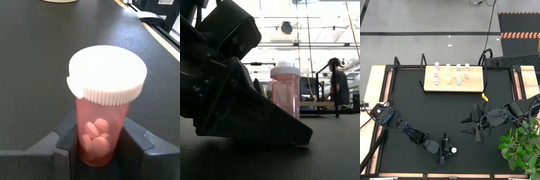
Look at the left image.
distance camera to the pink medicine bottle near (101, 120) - 0.06 m
